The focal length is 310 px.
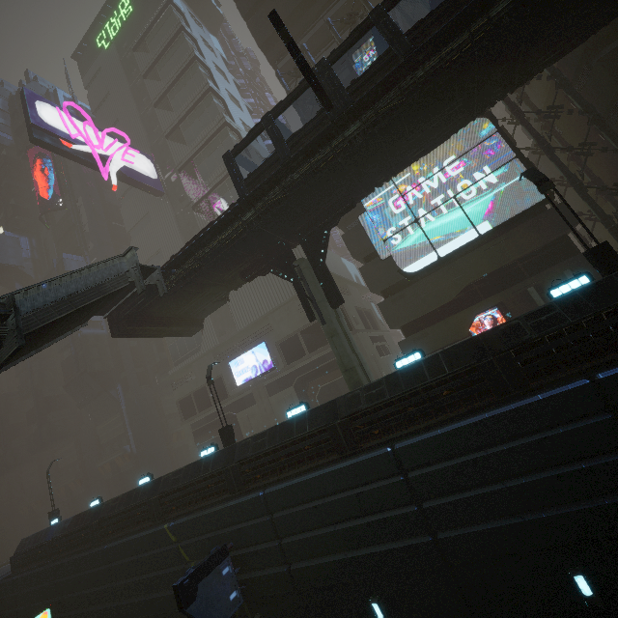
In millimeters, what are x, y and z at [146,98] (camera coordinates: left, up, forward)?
(23021, 29715, 43719)

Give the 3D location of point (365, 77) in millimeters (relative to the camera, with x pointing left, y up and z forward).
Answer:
(-2298, 9408, 12570)

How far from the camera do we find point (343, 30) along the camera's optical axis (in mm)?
26188

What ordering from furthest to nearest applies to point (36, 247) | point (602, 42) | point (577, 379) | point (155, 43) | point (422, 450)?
point (36, 247) → point (155, 43) → point (602, 42) → point (422, 450) → point (577, 379)

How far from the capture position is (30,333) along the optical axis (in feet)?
37.8

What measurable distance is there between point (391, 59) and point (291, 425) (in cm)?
1543

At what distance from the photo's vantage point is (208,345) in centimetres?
3525

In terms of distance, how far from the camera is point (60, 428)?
4412 cm

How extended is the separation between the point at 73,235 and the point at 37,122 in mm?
23649

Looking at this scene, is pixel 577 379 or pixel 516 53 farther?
pixel 516 53

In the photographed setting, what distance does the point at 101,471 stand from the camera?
41156mm

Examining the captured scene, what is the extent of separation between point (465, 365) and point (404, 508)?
204 inches

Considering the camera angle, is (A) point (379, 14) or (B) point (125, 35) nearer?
(A) point (379, 14)

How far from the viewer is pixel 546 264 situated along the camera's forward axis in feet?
61.3

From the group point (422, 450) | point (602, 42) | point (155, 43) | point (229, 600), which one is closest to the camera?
point (422, 450)

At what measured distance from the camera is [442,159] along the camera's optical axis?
797 inches

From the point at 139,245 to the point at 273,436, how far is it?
38.6 meters

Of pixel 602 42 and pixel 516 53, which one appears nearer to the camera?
pixel 516 53

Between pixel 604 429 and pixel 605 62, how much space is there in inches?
815

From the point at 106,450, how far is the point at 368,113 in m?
49.7

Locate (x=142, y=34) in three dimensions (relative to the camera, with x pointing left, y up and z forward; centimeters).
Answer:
(2438, 4020, 4522)

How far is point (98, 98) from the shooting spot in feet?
163

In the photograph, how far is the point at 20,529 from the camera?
171ft
